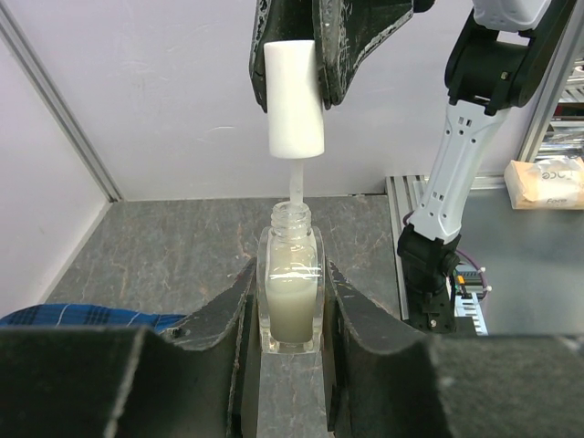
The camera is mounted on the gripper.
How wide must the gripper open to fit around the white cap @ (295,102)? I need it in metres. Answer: Roughly 0.015 metres.
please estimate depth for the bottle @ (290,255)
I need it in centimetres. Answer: Roughly 10.8 centimetres.
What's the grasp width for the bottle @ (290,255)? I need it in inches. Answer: Roughly 0.8 inches.
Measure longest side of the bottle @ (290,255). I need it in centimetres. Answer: Roughly 4.6 centimetres.
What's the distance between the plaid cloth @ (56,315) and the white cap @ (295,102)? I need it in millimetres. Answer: Roughly 696 millimetres.
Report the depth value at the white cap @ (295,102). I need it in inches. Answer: Roughly 3.8 inches.
